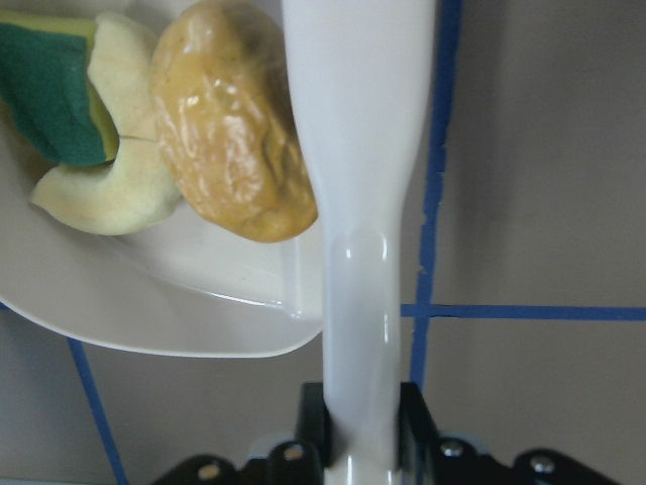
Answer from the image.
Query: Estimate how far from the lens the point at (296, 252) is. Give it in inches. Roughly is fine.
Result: about 11 in
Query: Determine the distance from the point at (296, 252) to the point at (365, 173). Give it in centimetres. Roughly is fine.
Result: about 15 cm
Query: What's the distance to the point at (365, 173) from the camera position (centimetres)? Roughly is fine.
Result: about 13 cm
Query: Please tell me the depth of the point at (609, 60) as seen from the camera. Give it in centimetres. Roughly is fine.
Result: about 22 cm
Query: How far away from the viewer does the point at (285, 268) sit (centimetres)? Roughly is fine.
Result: about 28 cm
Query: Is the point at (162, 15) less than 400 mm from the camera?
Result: yes
